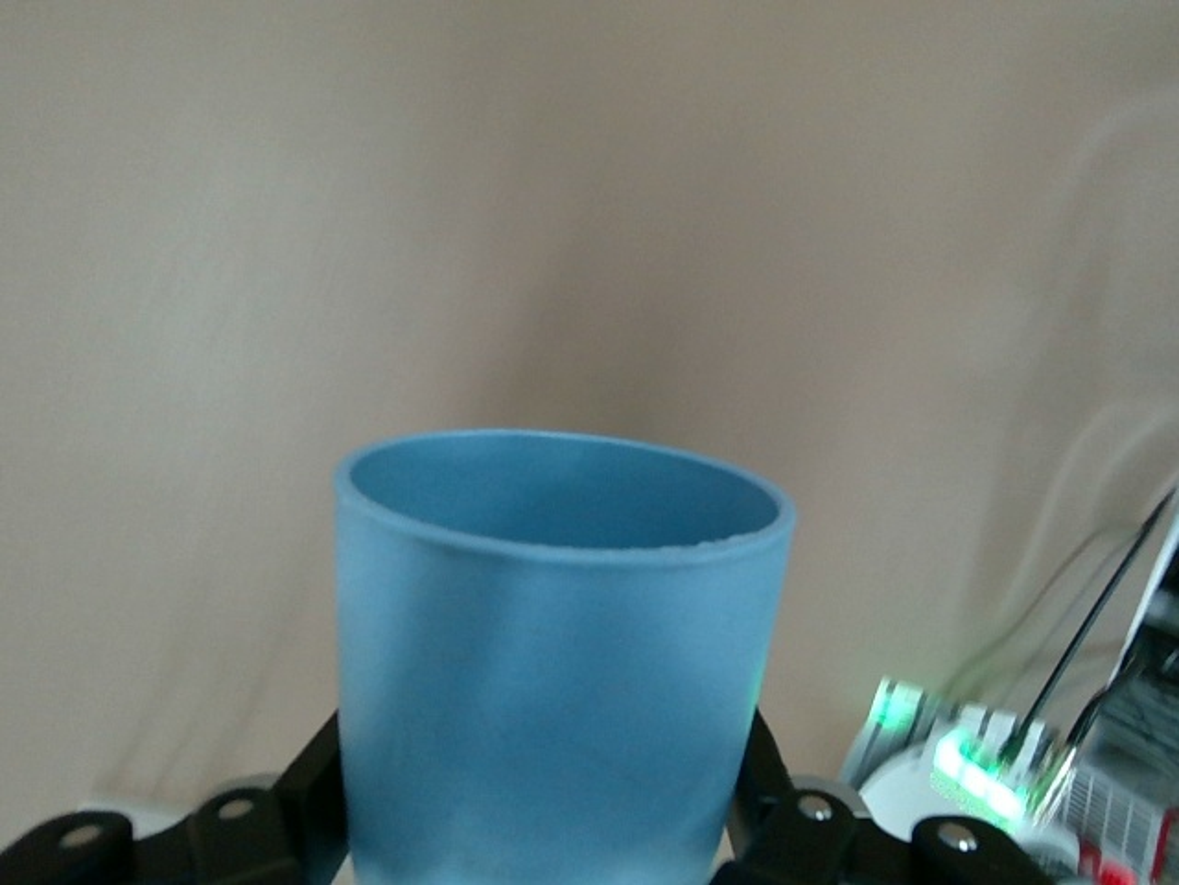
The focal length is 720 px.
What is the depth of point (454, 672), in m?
0.10
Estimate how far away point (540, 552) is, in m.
0.09
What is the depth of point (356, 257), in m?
0.41
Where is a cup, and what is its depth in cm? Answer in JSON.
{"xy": [559, 598], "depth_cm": 9.2}
